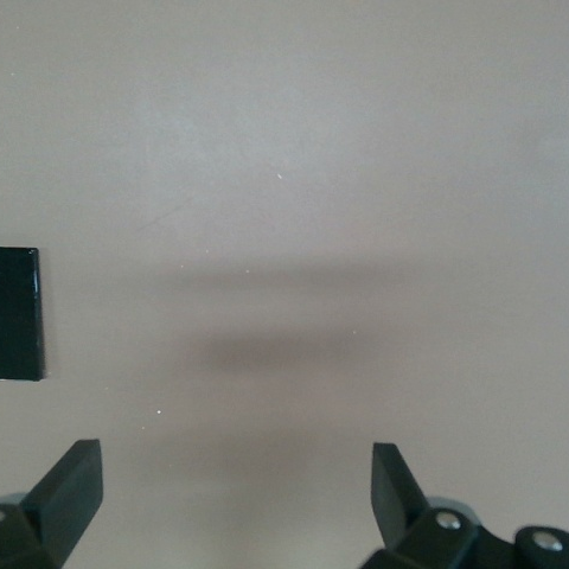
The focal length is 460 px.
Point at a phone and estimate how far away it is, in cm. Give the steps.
Pixel: (4, 272)
Opposite edges: (4, 247), (11, 378)
Apparent span = sqrt((11 - 4)**2 + (378 - 247)**2) = 131 px
Actual span ~ 15.6 cm
Depth = focal length * actual span / apparent span = 460 * 15.6 / 131 = 54.8 cm
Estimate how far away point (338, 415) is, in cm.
57.0
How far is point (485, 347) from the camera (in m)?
0.560
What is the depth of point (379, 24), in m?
0.490
